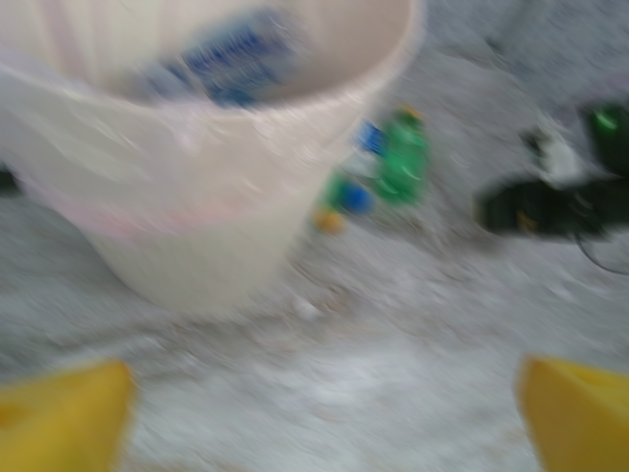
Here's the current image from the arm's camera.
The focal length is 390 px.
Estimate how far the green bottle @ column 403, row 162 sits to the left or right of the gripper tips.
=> Right by 10.4 centimeters.
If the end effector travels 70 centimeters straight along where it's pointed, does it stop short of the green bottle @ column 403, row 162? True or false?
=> False.
